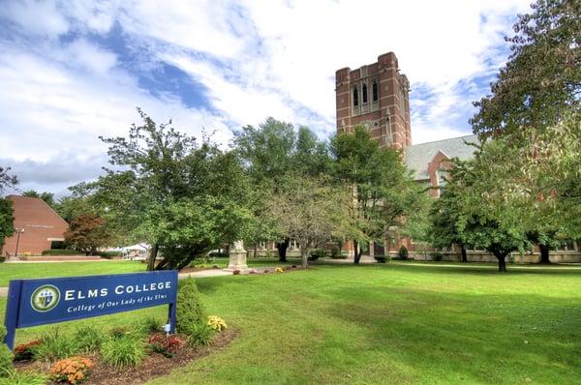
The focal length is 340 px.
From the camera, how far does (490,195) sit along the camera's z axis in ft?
16.5

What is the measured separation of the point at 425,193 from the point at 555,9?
25.5 metres

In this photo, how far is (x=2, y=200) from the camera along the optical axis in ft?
127

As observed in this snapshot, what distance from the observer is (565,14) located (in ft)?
19.2

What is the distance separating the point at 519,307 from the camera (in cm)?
984

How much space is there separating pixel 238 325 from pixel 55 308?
3942mm

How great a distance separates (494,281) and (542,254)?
23.9 m

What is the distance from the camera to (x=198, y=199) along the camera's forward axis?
12.0m

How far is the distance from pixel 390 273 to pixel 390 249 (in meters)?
24.4

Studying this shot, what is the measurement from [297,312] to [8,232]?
4349cm

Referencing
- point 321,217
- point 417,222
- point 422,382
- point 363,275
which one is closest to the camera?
point 422,382

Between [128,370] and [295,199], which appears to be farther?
[295,199]

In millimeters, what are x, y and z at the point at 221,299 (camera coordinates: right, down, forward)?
(-2257, 3488, 11141)

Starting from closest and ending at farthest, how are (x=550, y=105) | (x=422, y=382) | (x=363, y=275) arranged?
(x=422, y=382)
(x=550, y=105)
(x=363, y=275)

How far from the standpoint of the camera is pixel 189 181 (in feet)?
41.6

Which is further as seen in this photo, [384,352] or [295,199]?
[295,199]

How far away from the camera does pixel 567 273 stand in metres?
20.5

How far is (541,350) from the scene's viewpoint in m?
6.05

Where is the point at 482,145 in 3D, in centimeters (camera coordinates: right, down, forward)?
(419, -102, 745)

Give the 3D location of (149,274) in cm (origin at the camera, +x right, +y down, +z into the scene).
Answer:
(-260, 151, 630)

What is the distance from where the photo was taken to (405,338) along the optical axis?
6.81 meters

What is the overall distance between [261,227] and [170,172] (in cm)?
603
